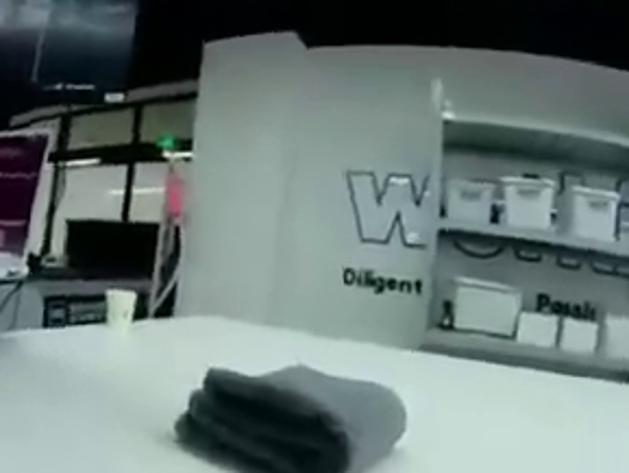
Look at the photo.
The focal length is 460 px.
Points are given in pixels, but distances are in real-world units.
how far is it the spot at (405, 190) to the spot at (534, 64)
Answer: 135cm
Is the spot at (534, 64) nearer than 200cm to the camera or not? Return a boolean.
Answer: false
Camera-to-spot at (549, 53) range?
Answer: 285cm
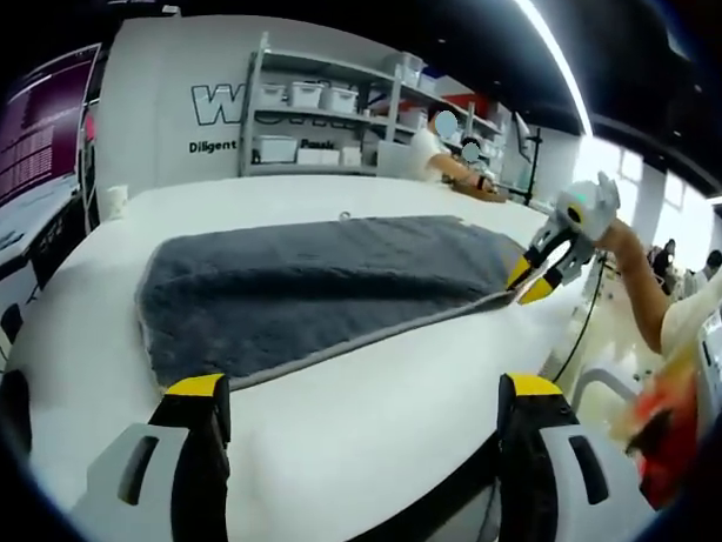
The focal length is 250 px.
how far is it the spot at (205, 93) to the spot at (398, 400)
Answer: 293cm
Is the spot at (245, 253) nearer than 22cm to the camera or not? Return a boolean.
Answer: false
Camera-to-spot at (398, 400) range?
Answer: 16cm
